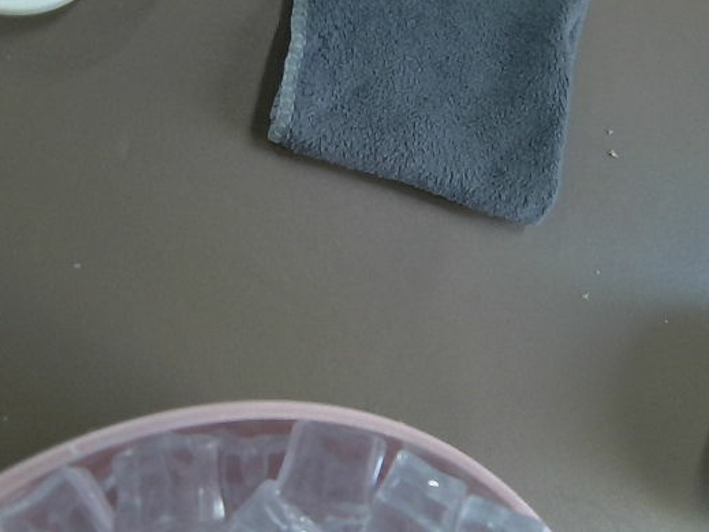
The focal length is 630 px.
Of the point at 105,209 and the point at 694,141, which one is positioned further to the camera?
the point at 694,141

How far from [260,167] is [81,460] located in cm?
12.3

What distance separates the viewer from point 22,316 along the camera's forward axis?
0.21 meters

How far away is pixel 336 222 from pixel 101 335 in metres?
0.09

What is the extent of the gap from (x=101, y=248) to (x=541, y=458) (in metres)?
0.20

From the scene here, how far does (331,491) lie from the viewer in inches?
6.43

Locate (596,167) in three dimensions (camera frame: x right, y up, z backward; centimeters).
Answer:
(11.1, 4.5, -28.8)

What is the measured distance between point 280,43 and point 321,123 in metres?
0.04

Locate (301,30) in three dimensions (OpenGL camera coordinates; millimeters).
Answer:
(-20, 88, -234)

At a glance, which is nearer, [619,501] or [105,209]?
[105,209]

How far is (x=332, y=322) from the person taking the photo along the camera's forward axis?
244 millimetres

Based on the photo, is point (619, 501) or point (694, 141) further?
point (694, 141)

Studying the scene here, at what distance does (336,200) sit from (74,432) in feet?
0.41

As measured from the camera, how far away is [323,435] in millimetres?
161

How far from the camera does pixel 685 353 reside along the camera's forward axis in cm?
30.0

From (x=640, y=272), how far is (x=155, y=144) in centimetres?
22.0

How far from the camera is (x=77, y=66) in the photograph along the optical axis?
0.22 meters

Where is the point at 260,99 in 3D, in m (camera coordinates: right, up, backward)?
(-0.036, 0.063, -0.238)

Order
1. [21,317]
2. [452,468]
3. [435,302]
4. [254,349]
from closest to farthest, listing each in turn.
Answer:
[452,468]
[21,317]
[254,349]
[435,302]

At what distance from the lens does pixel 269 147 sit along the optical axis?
239 mm

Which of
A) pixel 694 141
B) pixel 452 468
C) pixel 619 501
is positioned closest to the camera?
pixel 452 468

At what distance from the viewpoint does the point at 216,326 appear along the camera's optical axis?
23.0cm

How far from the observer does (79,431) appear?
8.44 inches
